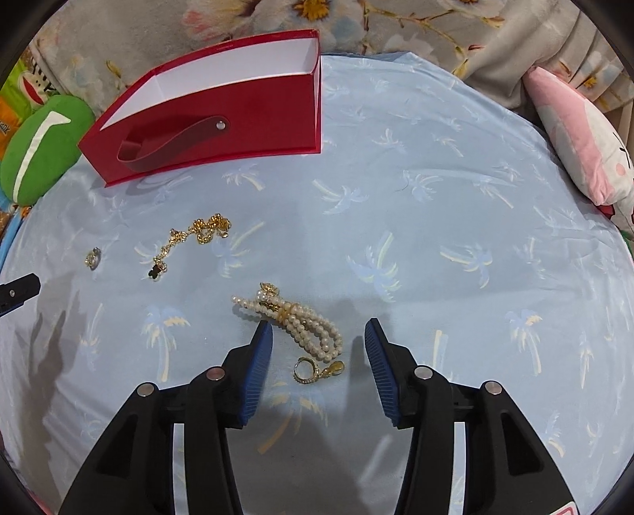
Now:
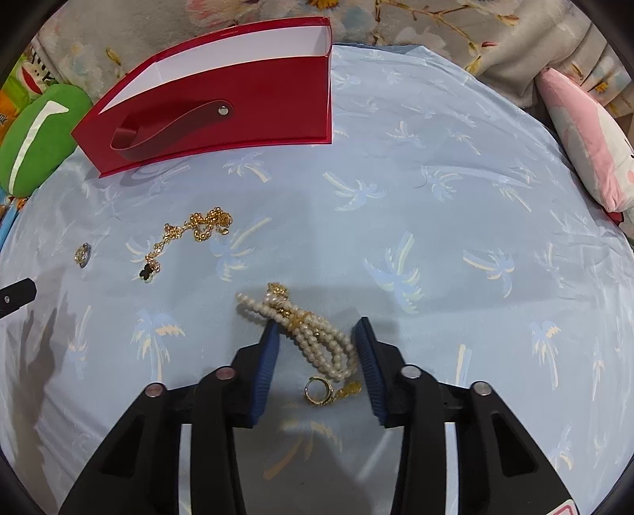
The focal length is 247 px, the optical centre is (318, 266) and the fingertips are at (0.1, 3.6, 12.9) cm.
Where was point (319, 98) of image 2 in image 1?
[308, 112]
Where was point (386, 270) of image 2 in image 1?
[367, 265]
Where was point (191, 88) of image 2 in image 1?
[190, 105]
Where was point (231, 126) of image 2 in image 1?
[228, 139]
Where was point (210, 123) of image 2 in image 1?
[209, 136]
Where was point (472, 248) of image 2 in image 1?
[449, 244]
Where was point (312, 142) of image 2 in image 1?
[303, 152]
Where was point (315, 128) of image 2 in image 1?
[305, 139]
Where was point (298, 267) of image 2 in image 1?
[288, 265]
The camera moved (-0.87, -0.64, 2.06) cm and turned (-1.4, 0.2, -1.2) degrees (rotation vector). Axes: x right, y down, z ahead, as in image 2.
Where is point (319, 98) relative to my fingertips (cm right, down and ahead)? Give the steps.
Match in image 1: (308, 112)
Lens distortion: too large to triangulate
Depth ≈ 17.6 cm
Right of the camera ≈ 0.1 cm
Down from the camera ≈ -14.5 cm
From the fingertips = (right, down, depth) - fingertips = (0.1, -14.5, 17.6) - (0.1, 3.6, 12.9) = (0.0, -18.1, 4.7) cm
Between the fingers? no
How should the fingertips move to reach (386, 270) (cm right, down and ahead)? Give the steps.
Match in image 1: (367, 265)
Lens distortion: small
Corrected for the turn = (367, 265) rotated by (1.4, -0.2, 1.2) degrees = (366, 260)
Shift in x = 366 - 386 = -20 px
Pixels from centre = 366 - 318 = 48 px
Depth = (focal length · move right - pixels from centre · move ahead) / shift = (247 · (-0.87) - 48 · 2.06) / (-20) = (-214.89 - 98.88) / (-20) = -313.77 / (-20) = 15.7 cm
Right of the camera = (x - centre x) · depth / focal length = (386 - 318) · 15.7 / 247 = 4.3 cm
Down from the camera = (y - centre y) · depth / focal length = (270 - 266) · 15.7 / 247 = 0.3 cm
From the fingertips = (right, down, depth) - fingertips = (4.3, 0.3, 15.7) - (0.1, 3.6, 12.9) = (4.2, -3.3, 2.8) cm
Between the fingers? no
